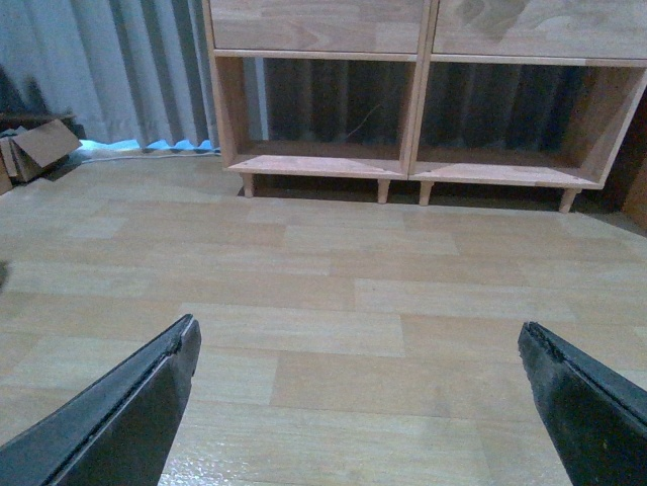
What's the camera depth reading for the spot at (204,108) (centimeters)?
The spot at (204,108) sits about 168 cm away.
how far is the spot at (406,308) from the spot at (204,108) in real life
Give it in centimeters.
approx 125 cm
which of the spot at (320,41) and the spot at (171,385) does the camera see from farther away
The spot at (320,41), I'd say.
From the spot at (84,222), how far is the spot at (320,41) (centimeters)?
Around 87 cm.
Is the spot at (438,37) set back farther from the camera than the spot at (282,224)? Yes or no?
no
